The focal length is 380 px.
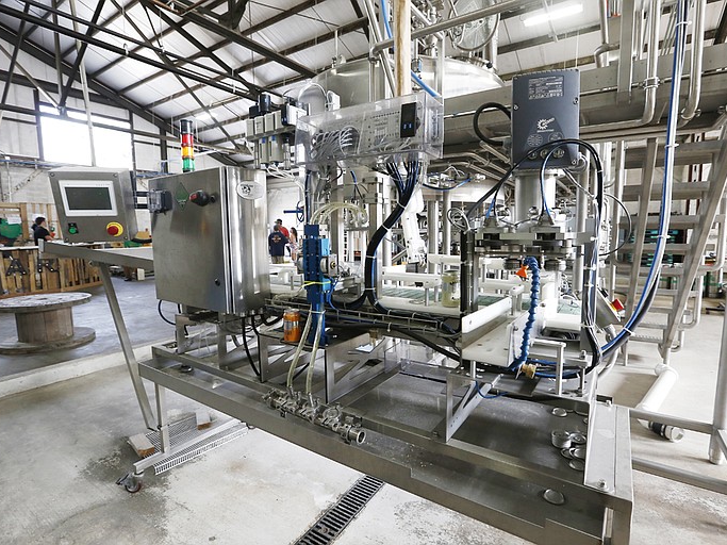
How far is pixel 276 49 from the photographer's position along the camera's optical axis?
6474mm

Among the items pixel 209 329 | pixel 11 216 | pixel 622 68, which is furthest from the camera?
pixel 11 216

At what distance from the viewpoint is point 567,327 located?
1025 mm

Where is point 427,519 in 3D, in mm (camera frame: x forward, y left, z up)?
(1790, -300, -1158)

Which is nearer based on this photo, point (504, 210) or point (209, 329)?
point (504, 210)

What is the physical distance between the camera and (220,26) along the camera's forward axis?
4.64m

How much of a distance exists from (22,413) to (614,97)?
397cm

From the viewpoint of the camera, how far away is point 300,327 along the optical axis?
3.99ft

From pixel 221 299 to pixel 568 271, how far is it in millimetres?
4085

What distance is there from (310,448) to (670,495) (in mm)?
1960

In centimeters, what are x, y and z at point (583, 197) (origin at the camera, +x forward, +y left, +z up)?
(197, -115, 39)

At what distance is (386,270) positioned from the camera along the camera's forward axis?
5.37 feet

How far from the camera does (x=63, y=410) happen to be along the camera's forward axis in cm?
288

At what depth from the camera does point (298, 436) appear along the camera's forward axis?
1.14 meters

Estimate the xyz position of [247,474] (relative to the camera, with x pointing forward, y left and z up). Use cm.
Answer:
(215, 64, -112)

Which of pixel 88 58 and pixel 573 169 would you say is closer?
pixel 573 169

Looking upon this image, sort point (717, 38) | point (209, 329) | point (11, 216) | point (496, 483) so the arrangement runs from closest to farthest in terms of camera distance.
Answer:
point (496, 483) → point (209, 329) → point (717, 38) → point (11, 216)

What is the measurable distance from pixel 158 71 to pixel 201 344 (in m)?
9.05

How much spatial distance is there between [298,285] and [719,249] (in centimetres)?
314

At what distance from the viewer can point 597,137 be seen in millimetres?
1712

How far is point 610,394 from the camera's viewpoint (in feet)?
9.54

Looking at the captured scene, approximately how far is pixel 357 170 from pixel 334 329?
21.7 inches

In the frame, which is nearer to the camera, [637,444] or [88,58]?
[637,444]
